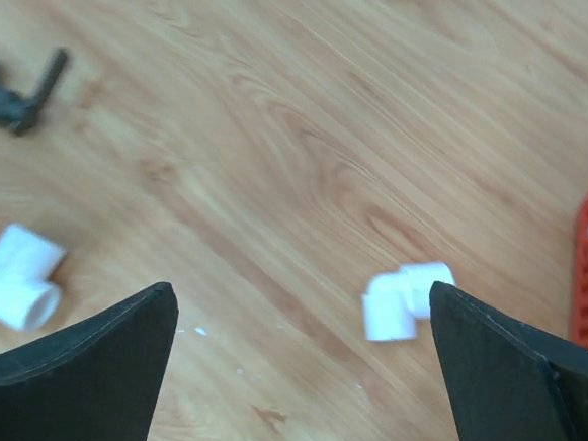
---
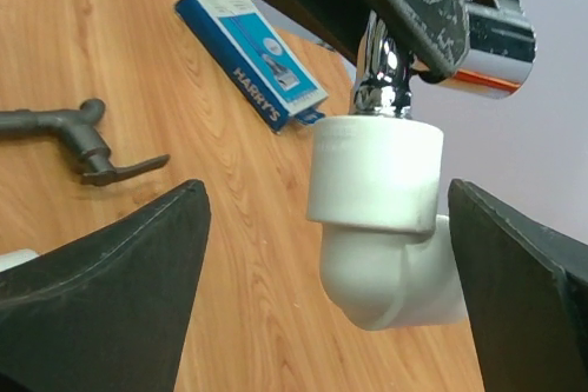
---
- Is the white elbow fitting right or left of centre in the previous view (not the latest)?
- left
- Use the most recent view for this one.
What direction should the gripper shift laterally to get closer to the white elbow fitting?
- right
